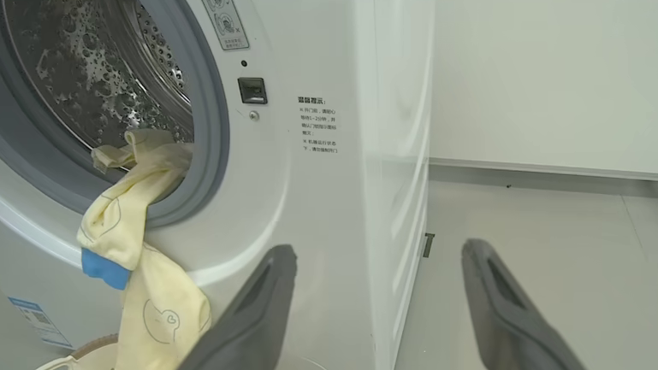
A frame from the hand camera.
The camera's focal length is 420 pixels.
Operator: If I'm looking through this camera, how far away is the spot at (577, 179) in inches?
Robot: 40.2 in
Operator: Let me check the distance from the spot at (564, 173) to the spot at (279, 110). Use inches.
Robot: 37.2 in
Operator: Depth of the spot at (111, 264) from the viewer in inches?
Robot: 19.8 in
Operator: depth of the spot at (394, 290)
Use inches.
Robot: 22.5 in
Operator: Of the spot at (345, 351) and the spot at (564, 173), which lies nearer to the camera?
Robot: The spot at (345, 351)
Operator: Would the spot at (279, 110) be farther from the viewpoint than the spot at (10, 63)?
Robot: No
